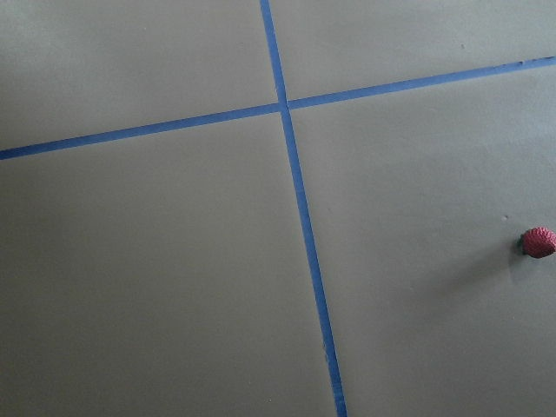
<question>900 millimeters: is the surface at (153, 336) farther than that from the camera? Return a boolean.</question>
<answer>False</answer>
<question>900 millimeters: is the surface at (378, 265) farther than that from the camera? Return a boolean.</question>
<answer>False</answer>
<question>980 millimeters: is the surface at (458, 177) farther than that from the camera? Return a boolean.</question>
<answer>False</answer>
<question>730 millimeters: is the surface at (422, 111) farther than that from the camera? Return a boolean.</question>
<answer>False</answer>
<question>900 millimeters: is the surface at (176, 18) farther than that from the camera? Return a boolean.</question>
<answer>False</answer>
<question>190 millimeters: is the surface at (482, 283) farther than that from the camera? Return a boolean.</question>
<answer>True</answer>
